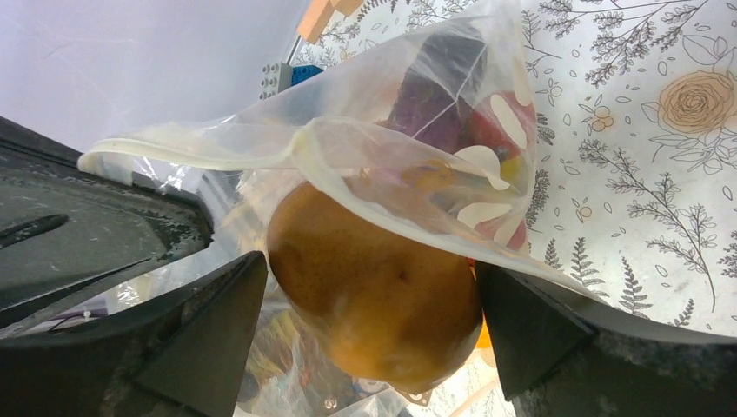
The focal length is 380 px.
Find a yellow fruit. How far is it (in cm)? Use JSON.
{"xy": [382, 291], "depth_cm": 11.9}
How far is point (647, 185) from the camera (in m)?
0.25
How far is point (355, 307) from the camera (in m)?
0.12
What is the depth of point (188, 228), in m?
0.11
